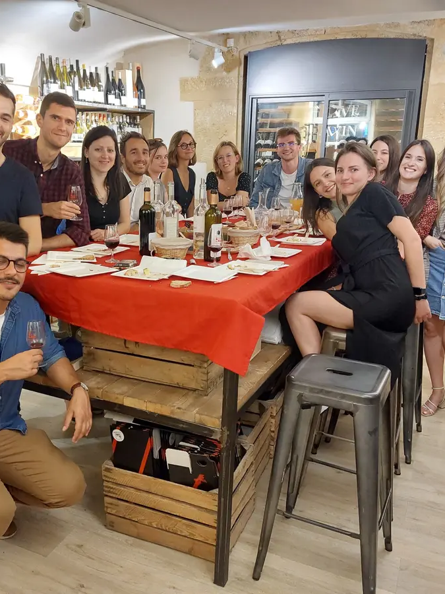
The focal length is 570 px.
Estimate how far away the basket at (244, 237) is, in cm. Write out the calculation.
Endpoints: (227, 234), (259, 237)
Actual span ~ 16.3 cm
Span in the image = sqrt((259 - 227)**2 + (237 - 234)**2) = 32 px
Depth = focal length * actual span / span in the image = 570 * 16.3 / 32 = 290.3 cm
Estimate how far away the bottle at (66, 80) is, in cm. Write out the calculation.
Endpoints: (62, 58), (69, 96)
Actual span ~ 32.6 cm
Span in the image = sqrt((69 - 62)**2 + (96 - 58)**2) = 39 px
Depth = focal length * actual span / span in the image = 570 * 32.6 / 39 = 476.5 cm
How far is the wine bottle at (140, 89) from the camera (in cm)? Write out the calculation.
Endpoints: (136, 66), (144, 108)
Actual span ~ 44.3 cm
Span in the image = sqrt((144 - 136)**2 + (108 - 66)**2) = 43 px
Depth = focal length * actual span / span in the image = 570 * 44.3 / 43 = 587.2 cm
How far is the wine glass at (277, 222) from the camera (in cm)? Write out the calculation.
Endpoints: (273, 209), (275, 236)
Actual span ~ 14.8 cm
Span in the image = sqrt((275 - 273)**2 + (236 - 209)**2) = 27 px
Depth = focal length * actual span / span in the image = 570 * 14.8 / 27 = 312.4 cm
